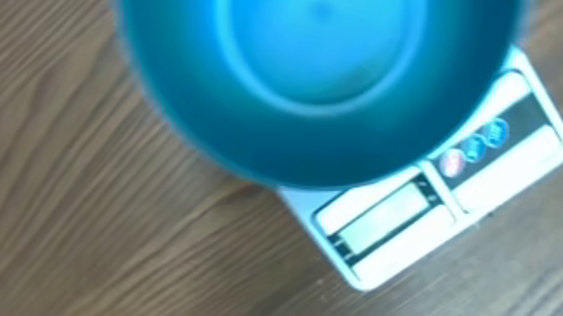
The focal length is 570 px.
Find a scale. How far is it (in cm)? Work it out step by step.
Location: (379, 223)
Opposite edges: (318, 244), (552, 103)
Apparent size = √((552 − 318)² + (244 − 103)²) = 273 px
Physical size ≈ 15.3 cm
Distance = focal length × physical size / apparent size = 570 × 15.3 / 273 = 31.9 cm
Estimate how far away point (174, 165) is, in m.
0.344
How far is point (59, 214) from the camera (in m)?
0.353
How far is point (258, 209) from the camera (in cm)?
34.9
